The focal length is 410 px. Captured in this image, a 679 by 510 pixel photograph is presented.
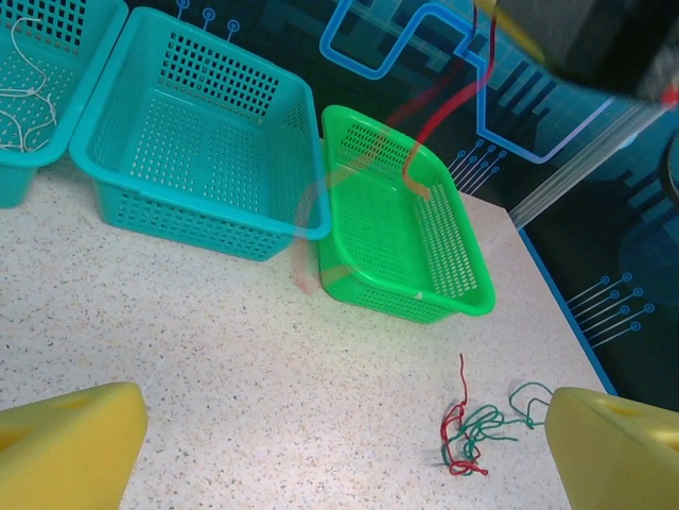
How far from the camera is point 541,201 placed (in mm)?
1015

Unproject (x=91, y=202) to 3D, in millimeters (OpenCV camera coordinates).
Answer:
(-273, -57, 452)

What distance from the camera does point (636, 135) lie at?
2.846 feet

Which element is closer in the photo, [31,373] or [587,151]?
[31,373]

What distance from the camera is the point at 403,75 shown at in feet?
2.383

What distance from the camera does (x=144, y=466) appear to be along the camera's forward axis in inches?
12.99

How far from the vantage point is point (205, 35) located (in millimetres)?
591

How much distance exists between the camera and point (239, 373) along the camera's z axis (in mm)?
421

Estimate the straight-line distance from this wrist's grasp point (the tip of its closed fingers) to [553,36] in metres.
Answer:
0.141

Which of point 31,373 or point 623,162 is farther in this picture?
point 623,162

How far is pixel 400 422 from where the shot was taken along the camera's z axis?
487mm

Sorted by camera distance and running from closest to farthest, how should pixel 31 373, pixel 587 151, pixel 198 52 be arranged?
1. pixel 31 373
2. pixel 198 52
3. pixel 587 151

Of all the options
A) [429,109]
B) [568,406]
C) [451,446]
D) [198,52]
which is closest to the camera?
[568,406]

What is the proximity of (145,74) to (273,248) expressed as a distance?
0.339 meters

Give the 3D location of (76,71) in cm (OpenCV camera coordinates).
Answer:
(-35.8, -24.8, 55.6)

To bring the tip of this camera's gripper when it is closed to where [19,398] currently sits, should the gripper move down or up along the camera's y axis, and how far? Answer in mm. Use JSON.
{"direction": "down", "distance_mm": 77}

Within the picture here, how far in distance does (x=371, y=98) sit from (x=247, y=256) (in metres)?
0.413

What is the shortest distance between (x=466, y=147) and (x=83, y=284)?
754 millimetres

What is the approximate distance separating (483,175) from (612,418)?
948 millimetres

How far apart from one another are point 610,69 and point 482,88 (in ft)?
2.296

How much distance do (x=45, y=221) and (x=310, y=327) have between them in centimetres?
30.3

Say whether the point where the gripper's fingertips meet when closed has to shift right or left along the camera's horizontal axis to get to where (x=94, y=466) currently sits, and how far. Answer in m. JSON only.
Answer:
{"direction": "left", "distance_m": 0.048}

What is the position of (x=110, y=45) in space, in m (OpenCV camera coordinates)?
(-0.260, -0.238, 0.465)

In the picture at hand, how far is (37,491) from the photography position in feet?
0.209

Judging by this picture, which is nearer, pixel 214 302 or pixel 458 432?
pixel 214 302

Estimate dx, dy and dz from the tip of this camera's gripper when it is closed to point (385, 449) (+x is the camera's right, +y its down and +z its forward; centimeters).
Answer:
(5.0, 18.1, 36.0)

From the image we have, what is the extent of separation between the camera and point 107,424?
81 mm
